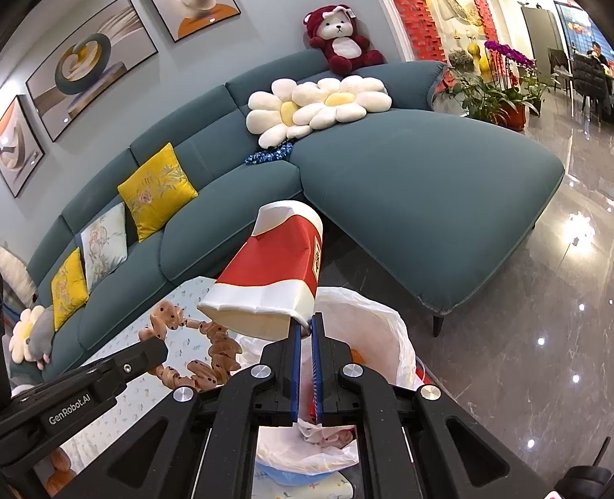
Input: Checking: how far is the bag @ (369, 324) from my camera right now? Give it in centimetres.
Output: 34.8 centimetres
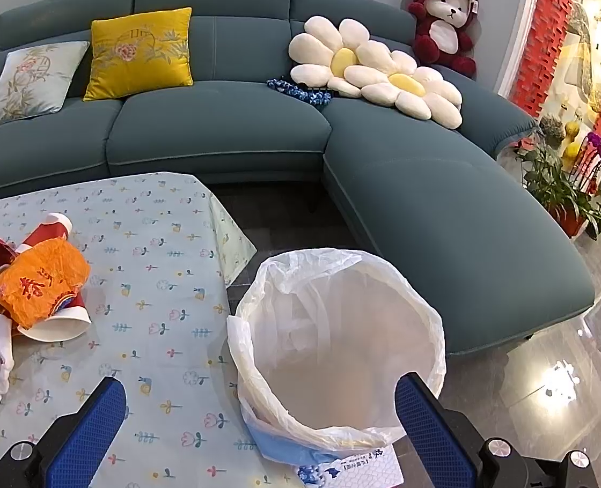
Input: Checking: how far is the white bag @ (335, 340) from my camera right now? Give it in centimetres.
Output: 51.7 centimetres
